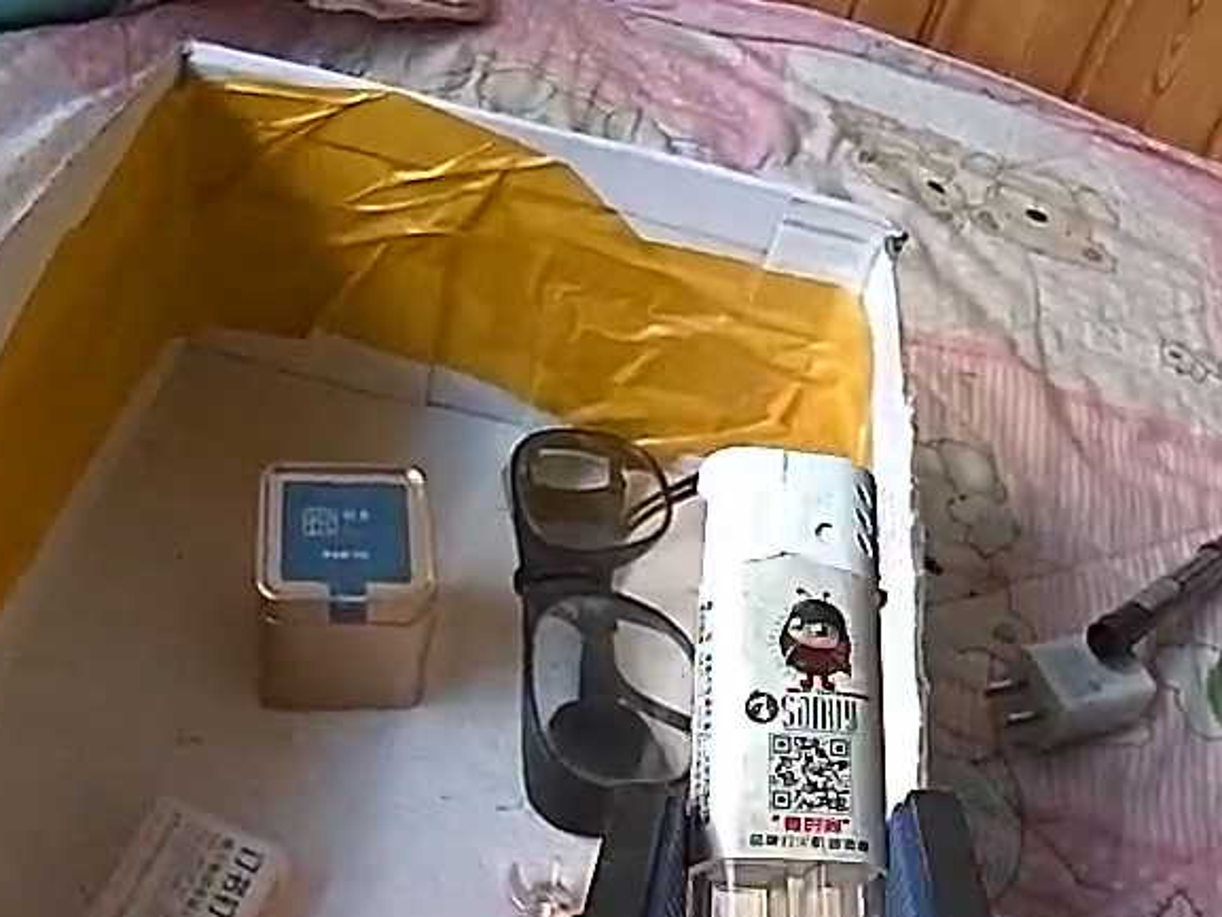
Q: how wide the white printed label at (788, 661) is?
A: 1.8 cm
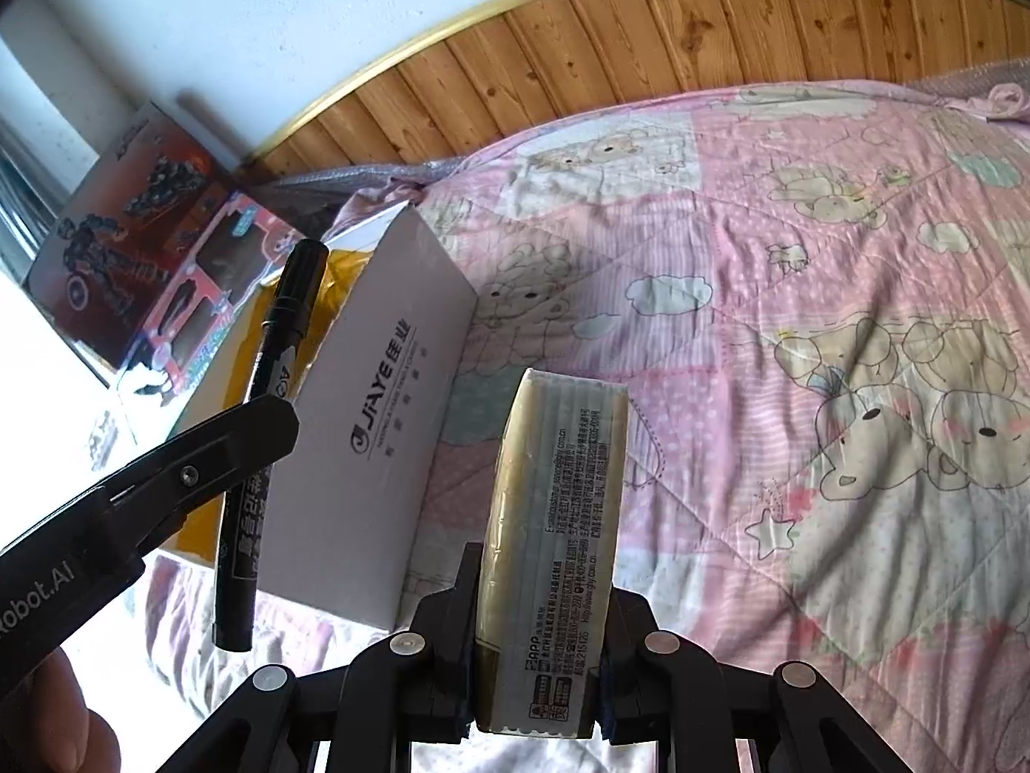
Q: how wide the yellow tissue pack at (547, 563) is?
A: 2.5 cm
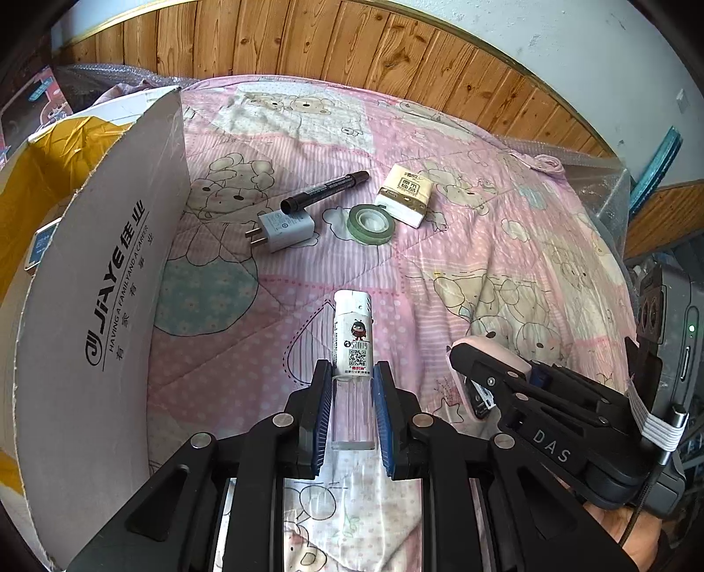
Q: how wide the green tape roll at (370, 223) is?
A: 4.8 cm
